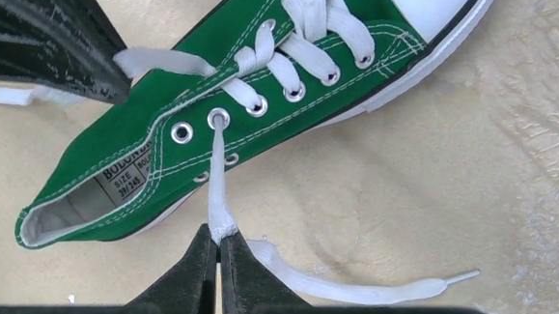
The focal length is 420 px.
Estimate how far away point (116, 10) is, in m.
0.253
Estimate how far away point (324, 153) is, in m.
0.235
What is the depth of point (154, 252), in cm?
26.5
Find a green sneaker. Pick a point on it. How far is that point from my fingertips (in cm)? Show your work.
Where the fingertips would meet: pixel (218, 231), depth: about 15.0 cm
Green sneaker: pixel (342, 21), depth: about 17.7 cm
Ahead = object depth - fingertip depth = 17.7 - 15.0 = 2.7 cm
Right of the fingertips: about 5.2 cm
Down from the fingertips: about -8.6 cm
Distance = sqrt(ahead^2 + right^2 + down^2) = sqrt(2.7^2 + 5.2^2 + (-8.6)^2) = 10.4 cm
